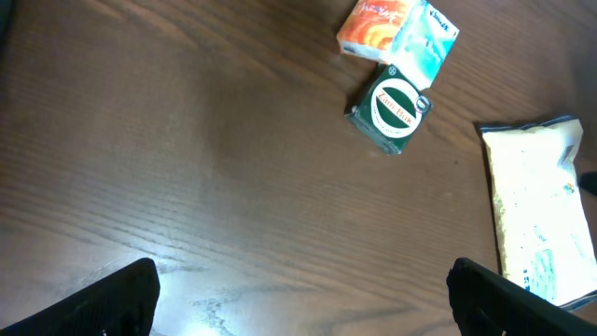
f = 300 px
(1) Is the surface at (570, 135) nearer to the camera than the surface at (62, 107), or the other way round? Answer in JSON.
Solution: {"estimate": "surface at (62, 107)"}
(2) Estimate the camera's range to the surface at (350, 202). I need it in centimetres. Answer in JSON.
Solution: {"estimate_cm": 30.0}
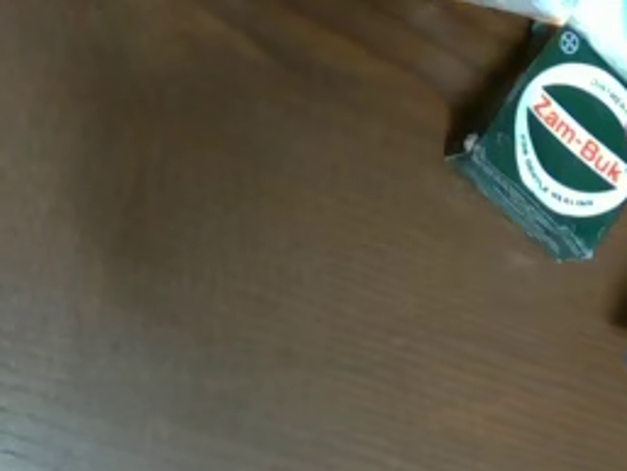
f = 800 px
(3) Estimate the camera's range to the surface at (237, 328). I need it in centimetres. Answer in JSON.
Solution: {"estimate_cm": 27.6}
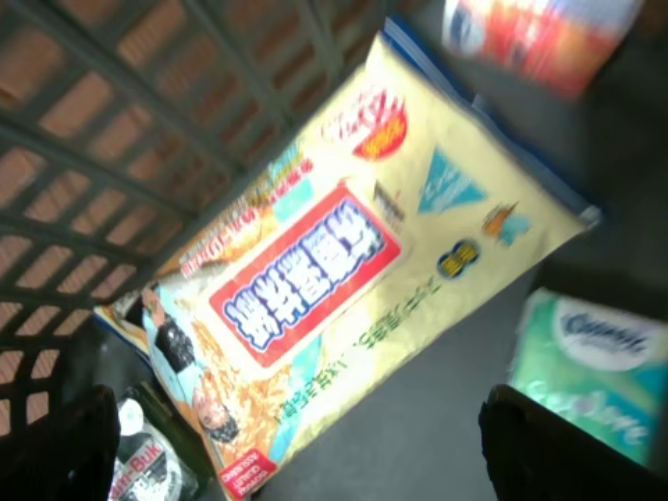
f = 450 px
(4) Estimate the camera's range to the surface at (419, 242). I need it in centimetres. Answer in JSON.
Solution: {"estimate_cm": 20.4}
